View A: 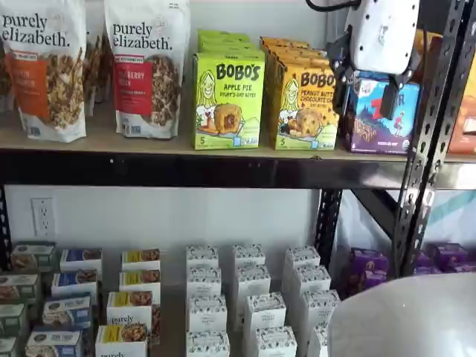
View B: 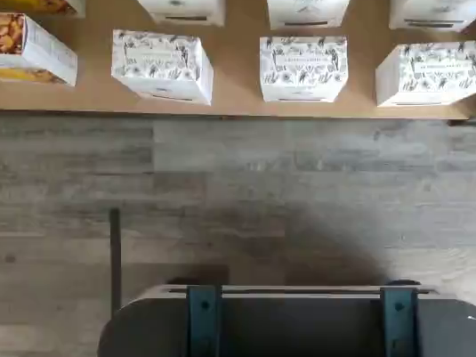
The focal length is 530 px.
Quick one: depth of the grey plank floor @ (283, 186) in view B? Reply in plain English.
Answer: Maybe 99.4 cm.
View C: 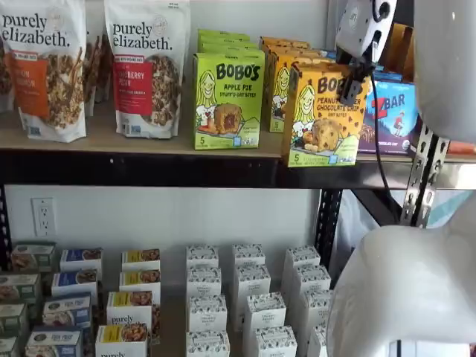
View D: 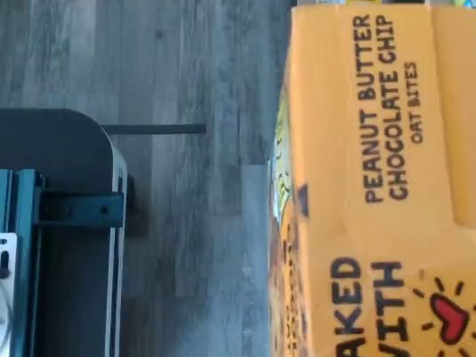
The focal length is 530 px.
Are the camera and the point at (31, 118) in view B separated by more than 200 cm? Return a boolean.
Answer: False
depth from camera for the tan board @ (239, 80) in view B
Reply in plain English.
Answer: Somewhere near 93.4 cm.
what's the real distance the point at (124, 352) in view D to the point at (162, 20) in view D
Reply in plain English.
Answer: I get 64.3 cm.
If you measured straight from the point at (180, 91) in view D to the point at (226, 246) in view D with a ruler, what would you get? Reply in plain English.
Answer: It comes to 31.9 cm.
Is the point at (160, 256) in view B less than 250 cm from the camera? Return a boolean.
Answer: True
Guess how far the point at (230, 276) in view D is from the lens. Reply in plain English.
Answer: Approximately 98.6 cm.
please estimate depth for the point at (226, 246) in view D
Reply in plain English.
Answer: Estimated at 99.9 cm.
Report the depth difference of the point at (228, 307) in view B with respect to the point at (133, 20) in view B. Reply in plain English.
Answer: Approximately -29.1 cm.
